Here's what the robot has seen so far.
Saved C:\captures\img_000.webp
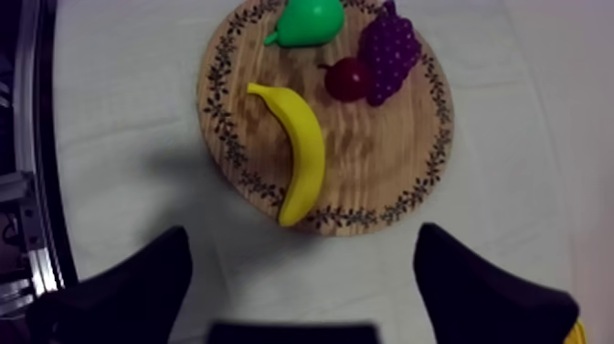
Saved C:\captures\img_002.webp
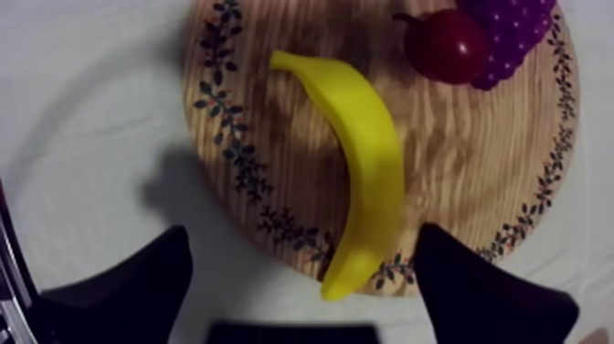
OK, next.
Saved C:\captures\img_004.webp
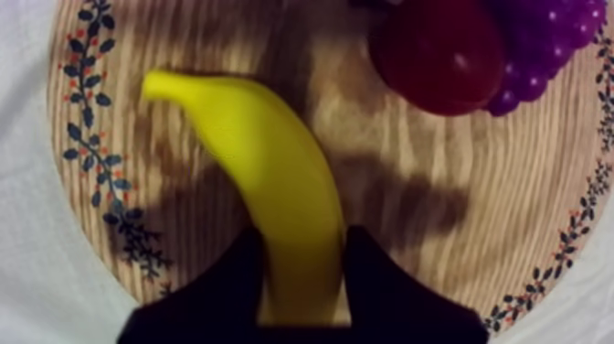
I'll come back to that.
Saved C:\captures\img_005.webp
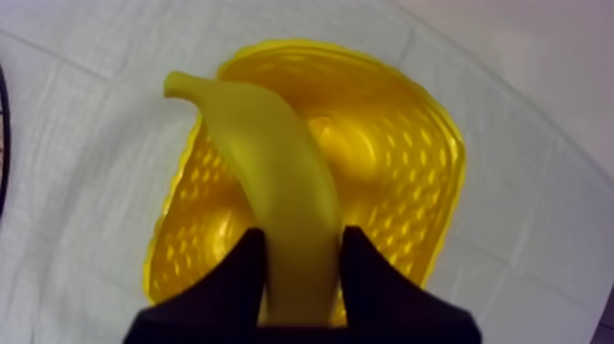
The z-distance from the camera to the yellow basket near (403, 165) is 28.6 centimetres.
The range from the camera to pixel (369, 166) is 31.6 centimetres.
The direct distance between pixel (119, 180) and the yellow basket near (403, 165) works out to 24.4 centimetres.
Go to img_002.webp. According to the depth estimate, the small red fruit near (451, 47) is 18.3 centimetres from the camera.
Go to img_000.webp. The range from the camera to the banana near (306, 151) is 33.0 centimetres.
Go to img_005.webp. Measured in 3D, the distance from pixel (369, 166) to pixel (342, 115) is 5.3 centimetres.
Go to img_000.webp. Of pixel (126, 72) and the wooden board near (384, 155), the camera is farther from the wooden board near (384, 155).
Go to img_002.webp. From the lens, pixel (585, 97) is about 25.2 centimetres away.
